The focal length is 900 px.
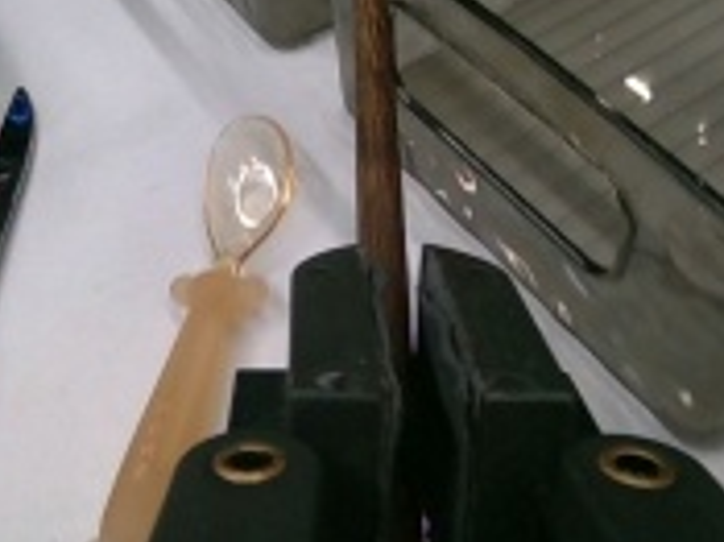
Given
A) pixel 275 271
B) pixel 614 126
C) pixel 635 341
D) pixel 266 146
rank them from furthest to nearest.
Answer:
pixel 266 146 → pixel 275 271 → pixel 635 341 → pixel 614 126

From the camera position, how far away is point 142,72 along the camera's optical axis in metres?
0.30

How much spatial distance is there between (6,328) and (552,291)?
14.7 cm

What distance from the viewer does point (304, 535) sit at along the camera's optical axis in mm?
61

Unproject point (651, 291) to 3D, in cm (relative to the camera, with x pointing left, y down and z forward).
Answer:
(-5.9, 0.4, 18.8)

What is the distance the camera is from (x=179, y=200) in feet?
0.88

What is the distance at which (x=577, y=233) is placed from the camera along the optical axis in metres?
0.23

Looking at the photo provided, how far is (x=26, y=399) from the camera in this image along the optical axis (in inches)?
9.10

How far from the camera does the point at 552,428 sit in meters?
0.07

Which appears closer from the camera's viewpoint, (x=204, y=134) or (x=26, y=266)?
(x=26, y=266)

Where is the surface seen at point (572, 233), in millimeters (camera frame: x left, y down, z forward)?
(-51, -9, 225)

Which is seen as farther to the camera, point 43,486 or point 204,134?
point 204,134

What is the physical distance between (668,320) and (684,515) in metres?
0.13

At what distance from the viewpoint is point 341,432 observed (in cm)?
7.3

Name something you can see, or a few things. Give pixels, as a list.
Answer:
- chopstick (374, 47)

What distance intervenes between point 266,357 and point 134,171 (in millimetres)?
83

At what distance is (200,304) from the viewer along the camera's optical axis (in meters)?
0.23
